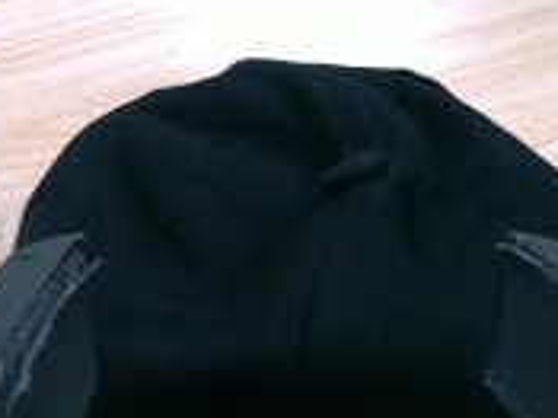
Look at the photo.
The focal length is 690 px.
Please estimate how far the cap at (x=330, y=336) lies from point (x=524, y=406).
6.1 cm

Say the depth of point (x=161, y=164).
21.3 cm

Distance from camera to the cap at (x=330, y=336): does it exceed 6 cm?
Yes

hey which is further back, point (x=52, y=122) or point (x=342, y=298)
Point (x=52, y=122)

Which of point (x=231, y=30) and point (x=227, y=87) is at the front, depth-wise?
Point (x=227, y=87)

